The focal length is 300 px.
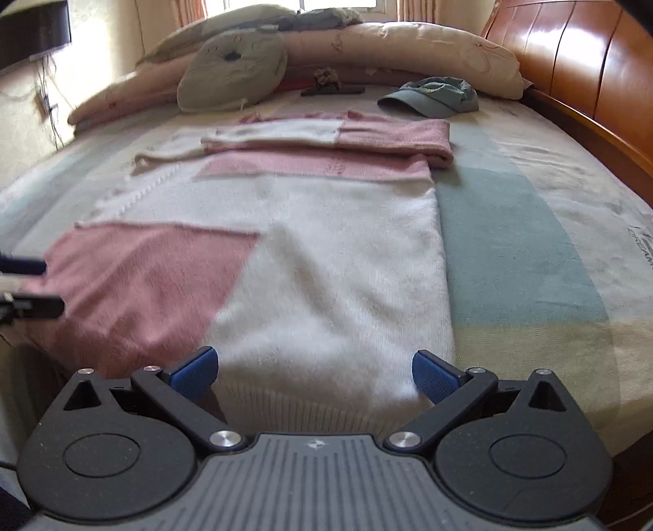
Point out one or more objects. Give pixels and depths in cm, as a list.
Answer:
- sweater (327, 286): 19.1 cm

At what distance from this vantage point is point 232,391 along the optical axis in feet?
0.498

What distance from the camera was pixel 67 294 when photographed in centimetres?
21.3

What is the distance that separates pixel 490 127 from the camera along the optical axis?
0.460 m

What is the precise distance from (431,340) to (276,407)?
0.089 meters

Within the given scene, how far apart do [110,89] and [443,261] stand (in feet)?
4.656

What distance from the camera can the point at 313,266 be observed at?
0.204 metres

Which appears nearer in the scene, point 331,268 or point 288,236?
point 331,268

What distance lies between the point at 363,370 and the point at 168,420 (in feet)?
0.336

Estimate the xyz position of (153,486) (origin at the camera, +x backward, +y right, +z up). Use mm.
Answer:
(-40, -29, -37)

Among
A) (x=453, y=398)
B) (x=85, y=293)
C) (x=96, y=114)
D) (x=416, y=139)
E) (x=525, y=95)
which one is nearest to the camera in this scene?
(x=453, y=398)

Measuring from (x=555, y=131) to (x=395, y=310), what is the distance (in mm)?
716

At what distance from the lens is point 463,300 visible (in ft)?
0.581

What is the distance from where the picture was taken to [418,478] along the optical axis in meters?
0.045

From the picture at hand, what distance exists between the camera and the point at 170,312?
0.620ft

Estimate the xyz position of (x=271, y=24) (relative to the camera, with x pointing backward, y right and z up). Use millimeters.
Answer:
(-705, -141, 813)

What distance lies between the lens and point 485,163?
32.8cm

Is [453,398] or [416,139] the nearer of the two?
[453,398]
